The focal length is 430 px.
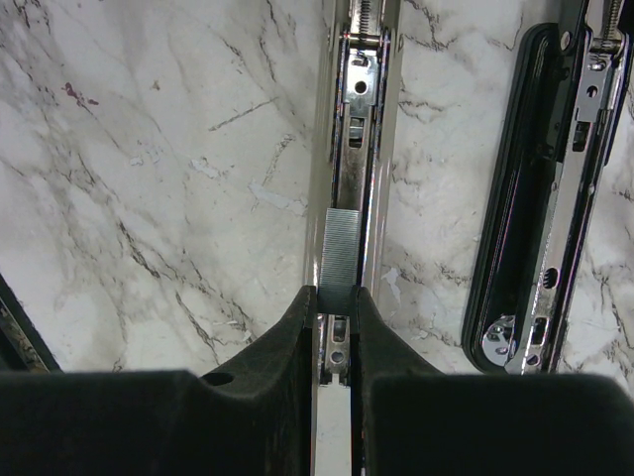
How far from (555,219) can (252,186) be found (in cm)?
12.5

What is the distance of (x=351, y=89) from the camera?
0.148 m

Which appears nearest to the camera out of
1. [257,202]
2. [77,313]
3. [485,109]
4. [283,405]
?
[283,405]

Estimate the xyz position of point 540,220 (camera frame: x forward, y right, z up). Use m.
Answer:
(0.162, 0.088, 0.007)

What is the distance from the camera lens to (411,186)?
7.31 inches

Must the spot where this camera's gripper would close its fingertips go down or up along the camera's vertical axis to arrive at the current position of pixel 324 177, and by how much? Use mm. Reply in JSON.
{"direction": "up", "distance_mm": 44}

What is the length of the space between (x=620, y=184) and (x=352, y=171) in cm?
12.3

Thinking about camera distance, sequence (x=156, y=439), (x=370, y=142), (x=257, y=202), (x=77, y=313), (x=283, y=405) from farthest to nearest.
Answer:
(x=77, y=313), (x=257, y=202), (x=370, y=142), (x=283, y=405), (x=156, y=439)

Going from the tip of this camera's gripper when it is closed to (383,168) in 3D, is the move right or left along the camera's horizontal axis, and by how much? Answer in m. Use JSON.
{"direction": "right", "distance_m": 0.021}

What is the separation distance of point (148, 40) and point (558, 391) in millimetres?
191

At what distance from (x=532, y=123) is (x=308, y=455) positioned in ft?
0.472

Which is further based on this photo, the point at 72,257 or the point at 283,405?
the point at 72,257

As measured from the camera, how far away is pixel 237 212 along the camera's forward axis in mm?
196

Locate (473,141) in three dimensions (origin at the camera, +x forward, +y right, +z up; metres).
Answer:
(0.177, 0.066, 0.041)

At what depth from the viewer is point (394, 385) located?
37mm

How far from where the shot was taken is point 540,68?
0.515 feet

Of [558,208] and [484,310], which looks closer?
[558,208]

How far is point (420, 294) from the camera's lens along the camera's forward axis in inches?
7.92

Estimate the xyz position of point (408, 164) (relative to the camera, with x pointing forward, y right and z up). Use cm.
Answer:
(18.3, 4.0, 3.2)

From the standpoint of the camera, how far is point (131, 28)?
17.6 centimetres

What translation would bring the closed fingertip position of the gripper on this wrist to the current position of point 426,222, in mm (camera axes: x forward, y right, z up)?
(41, 41, 27)

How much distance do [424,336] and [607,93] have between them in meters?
0.129

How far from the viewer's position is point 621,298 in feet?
0.635

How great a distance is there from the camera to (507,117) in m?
0.172

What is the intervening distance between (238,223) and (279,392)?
13.5 centimetres

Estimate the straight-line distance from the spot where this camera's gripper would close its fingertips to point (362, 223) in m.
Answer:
0.027

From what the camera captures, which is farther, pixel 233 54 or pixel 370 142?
pixel 233 54
